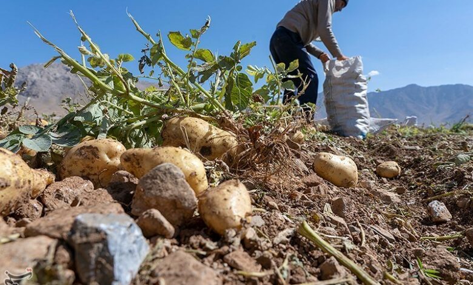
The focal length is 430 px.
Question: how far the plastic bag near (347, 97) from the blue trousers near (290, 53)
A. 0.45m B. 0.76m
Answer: B. 0.76m

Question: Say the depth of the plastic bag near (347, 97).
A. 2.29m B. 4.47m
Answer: B. 4.47m

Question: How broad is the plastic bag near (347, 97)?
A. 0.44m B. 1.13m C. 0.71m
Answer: A. 0.44m

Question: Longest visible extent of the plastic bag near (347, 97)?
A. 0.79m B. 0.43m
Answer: A. 0.79m

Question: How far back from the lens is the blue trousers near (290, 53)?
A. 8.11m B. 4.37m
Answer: B. 4.37m

